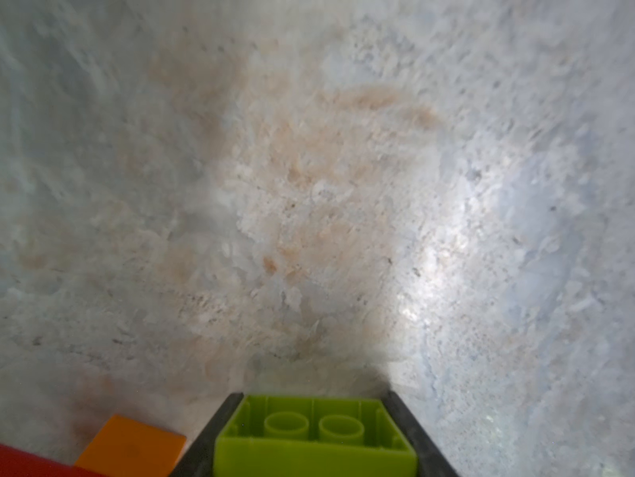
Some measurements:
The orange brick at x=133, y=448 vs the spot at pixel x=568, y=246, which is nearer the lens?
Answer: the spot at pixel x=568, y=246
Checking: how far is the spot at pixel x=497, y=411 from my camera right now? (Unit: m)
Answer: 0.088 metres
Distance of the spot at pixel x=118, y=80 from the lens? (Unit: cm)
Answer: 6.5 centimetres
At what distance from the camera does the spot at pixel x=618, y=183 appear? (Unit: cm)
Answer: 6.5 centimetres
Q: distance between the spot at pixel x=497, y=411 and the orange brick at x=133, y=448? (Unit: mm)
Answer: 129 millimetres
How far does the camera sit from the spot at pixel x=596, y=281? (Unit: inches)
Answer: 2.9 inches
